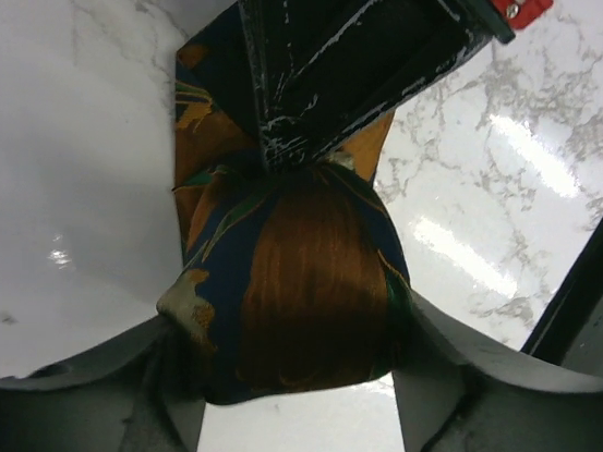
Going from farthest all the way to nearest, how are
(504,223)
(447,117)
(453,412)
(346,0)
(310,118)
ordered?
1. (504,223)
2. (447,117)
3. (310,118)
4. (346,0)
5. (453,412)

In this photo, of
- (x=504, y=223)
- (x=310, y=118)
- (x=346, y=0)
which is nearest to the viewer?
(x=346, y=0)

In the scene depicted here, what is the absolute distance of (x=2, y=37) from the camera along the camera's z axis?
123mm

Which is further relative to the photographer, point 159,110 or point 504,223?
point 504,223

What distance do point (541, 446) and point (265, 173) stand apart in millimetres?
113

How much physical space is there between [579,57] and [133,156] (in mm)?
211

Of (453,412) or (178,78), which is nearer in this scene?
(453,412)

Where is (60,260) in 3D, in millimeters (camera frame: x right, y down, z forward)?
(-80, 12, 141)

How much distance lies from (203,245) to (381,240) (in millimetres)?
49

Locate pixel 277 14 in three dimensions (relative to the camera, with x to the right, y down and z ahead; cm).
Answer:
(-0.6, -5.5, 11.2)

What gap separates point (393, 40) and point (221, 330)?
0.08 metres

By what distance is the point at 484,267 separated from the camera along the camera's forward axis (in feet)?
0.71

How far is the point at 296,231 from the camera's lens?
0.11 m

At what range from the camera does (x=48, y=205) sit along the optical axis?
136 mm

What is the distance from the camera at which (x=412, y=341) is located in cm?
11.2

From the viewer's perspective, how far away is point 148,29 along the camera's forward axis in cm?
13.6

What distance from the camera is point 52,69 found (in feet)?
0.42

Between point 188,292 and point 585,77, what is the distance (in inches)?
8.65

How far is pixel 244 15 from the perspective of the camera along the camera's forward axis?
4.36 inches

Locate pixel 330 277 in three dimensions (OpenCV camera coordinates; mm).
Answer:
(7, 13, 107)

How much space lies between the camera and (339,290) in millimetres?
107

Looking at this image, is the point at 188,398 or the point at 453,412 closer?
the point at 453,412

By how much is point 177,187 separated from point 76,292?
4.9 cm
